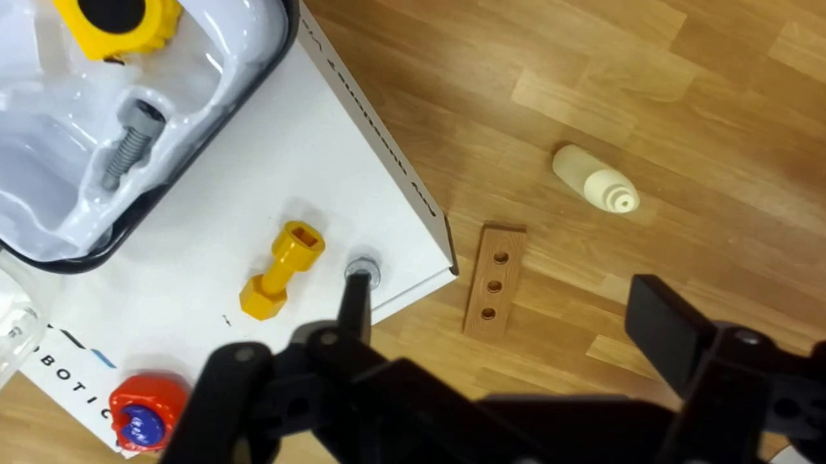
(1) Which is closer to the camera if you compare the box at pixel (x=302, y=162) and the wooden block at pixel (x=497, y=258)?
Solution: the box
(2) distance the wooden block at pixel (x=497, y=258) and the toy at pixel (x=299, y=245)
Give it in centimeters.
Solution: about 21.5 cm
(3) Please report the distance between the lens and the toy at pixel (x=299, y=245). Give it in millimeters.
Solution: about 290 mm
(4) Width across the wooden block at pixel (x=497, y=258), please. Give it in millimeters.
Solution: about 41 mm
